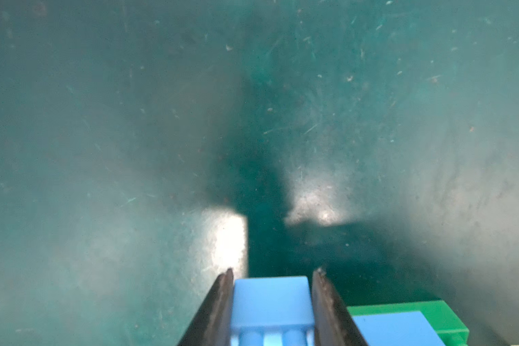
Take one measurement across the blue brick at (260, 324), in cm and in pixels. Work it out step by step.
True span ~ 2.9 cm
Endpoints: (230, 324), (313, 324)
Span in the image = 313 - 230 = 83 px
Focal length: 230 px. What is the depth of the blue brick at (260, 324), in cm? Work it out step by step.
Distance from the camera = focal length * true span / span in the image = 230 * 2.9 / 83 = 8.0 cm
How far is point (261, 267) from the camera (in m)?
0.13
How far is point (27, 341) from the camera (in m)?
0.13
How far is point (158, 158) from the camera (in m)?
0.11
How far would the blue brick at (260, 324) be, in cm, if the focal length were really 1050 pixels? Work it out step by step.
Distance from the camera = focal length * true span / span in the image = 1050 * 2.9 / 83 = 36.7 cm
